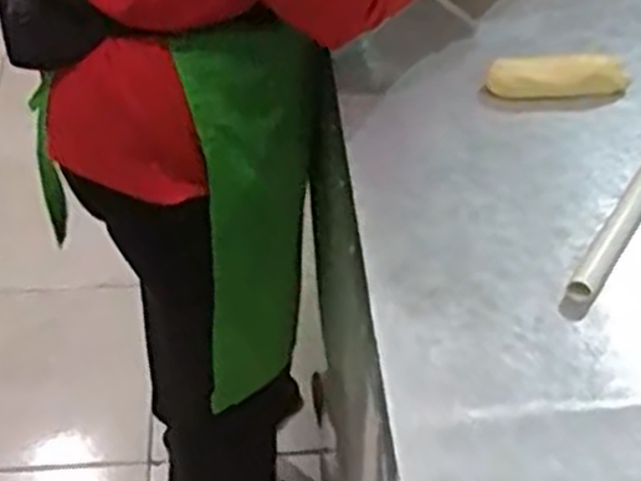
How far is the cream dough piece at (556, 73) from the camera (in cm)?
87.0
